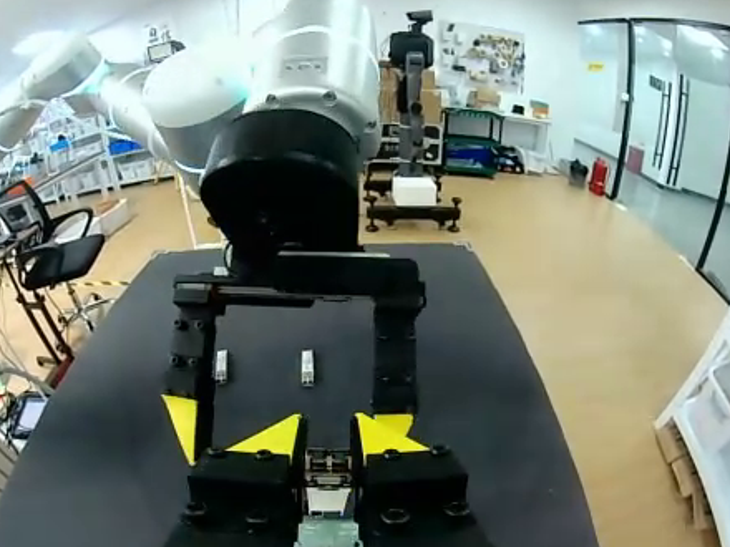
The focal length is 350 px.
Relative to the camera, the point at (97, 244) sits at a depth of 1.37m.
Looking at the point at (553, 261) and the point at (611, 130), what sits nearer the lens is the point at (553, 261).
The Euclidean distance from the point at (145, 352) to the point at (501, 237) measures 2.42m.
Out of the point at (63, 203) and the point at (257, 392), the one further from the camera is the point at (63, 203).
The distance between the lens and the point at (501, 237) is 2.42m.
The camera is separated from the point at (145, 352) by 0.43m.
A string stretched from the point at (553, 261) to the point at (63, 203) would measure 5.68m.
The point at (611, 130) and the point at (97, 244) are 5.18m apart.
